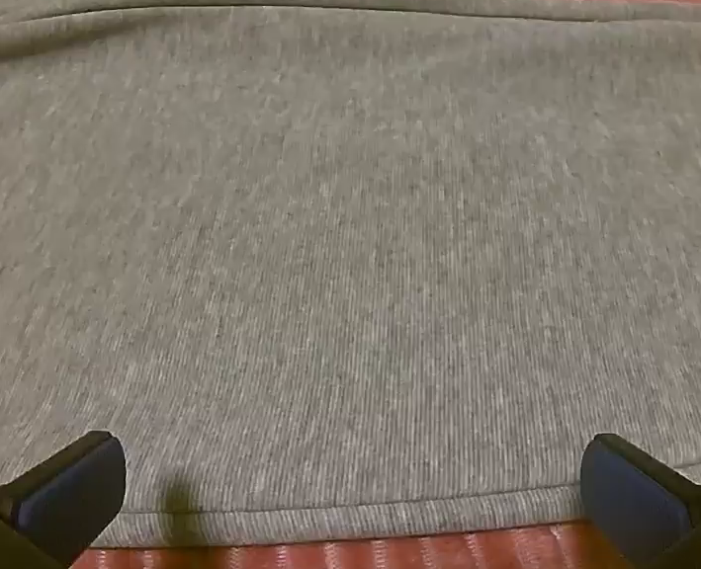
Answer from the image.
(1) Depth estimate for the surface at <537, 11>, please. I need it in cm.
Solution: 31.5 centimeters
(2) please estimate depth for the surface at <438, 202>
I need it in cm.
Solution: 24.6 centimeters
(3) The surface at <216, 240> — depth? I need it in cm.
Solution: 23.9 centimeters
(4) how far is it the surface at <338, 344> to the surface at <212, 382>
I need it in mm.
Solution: 38 millimeters
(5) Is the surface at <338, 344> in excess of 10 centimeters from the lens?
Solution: Yes
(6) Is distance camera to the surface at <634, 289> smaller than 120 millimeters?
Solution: No
